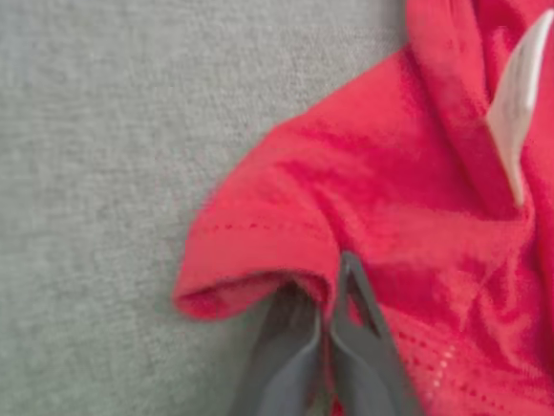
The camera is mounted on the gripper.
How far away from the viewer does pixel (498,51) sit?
The depth is 13.4 cm.
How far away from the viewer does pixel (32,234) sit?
The depth is 9.5 cm.
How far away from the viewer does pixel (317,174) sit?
The depth is 10.8 cm.
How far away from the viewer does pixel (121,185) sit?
The depth is 10.5 cm.
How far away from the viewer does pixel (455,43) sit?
The depth is 13.4 cm.
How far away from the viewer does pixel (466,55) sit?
The depth is 13.3 cm.
